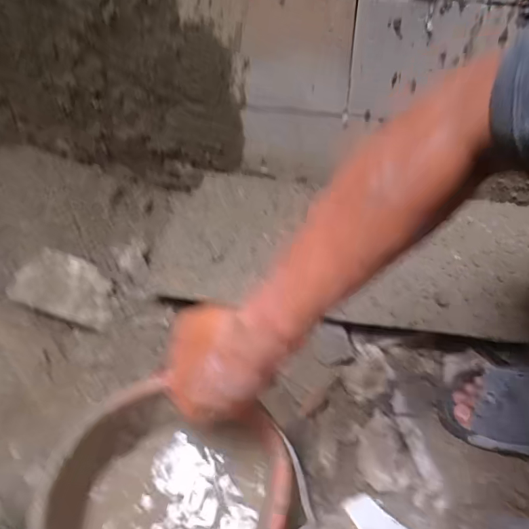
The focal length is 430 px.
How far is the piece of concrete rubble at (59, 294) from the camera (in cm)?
74.9
